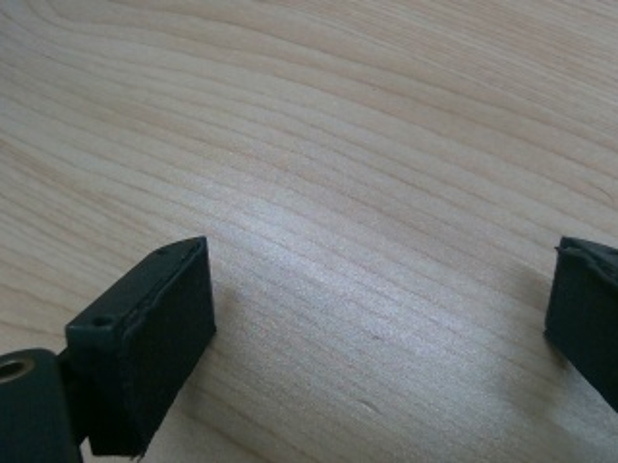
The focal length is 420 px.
In this picture, how far from the camera is the spot at pixel (555, 105) in cm? No need to be exact. Return JSON. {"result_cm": 12}
What depth does the camera see the spot at pixel (325, 379) at in cm? No need to be exact. Return JSON. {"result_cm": 10}
What's the camera depth reading for the spot at pixel (101, 103) in cm? No need to be exact. Return JSON. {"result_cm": 14}
The spot at pixel (192, 76) is how far from the camera in cm? No need to be exact. Return JSON. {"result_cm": 14}
Which sits further from the lens, the spot at pixel (589, 232) or the spot at pixel (356, 26)? Return JSON. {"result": "spot at pixel (356, 26)"}
Along the viewing direction, how far away is the spot at pixel (611, 80) in cm? No need to be exact. Return JSON. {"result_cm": 12}
